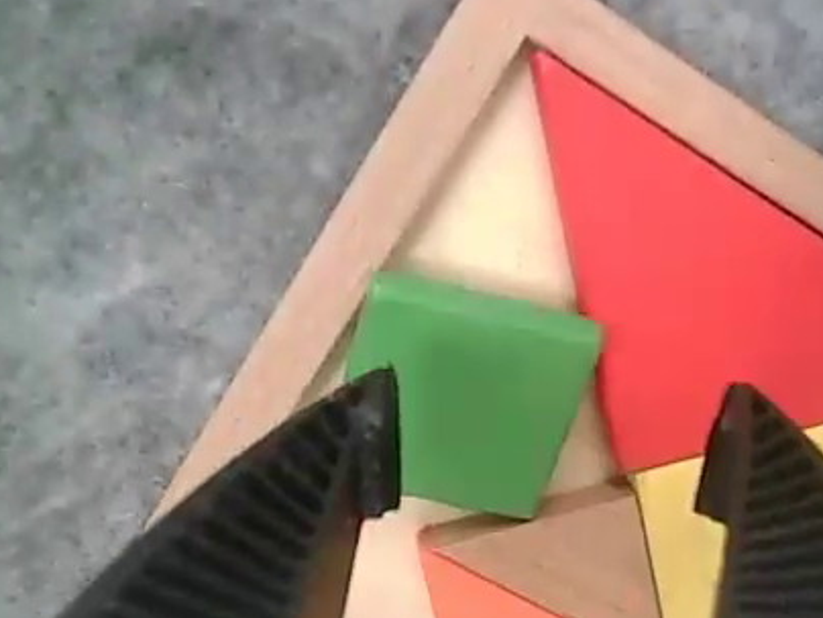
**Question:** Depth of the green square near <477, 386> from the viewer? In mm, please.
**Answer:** 140 millimetres from the camera.

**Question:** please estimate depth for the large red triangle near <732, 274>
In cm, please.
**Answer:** About 14.4 centimetres.

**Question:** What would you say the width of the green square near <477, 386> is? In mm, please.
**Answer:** 36 millimetres

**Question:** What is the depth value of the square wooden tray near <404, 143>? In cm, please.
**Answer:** 13.8 centimetres from the camera.

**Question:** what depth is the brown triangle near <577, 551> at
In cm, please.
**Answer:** Maybe 15.0 centimetres.

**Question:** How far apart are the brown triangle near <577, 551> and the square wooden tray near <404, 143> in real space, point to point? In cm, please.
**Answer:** approx 7.2 centimetres

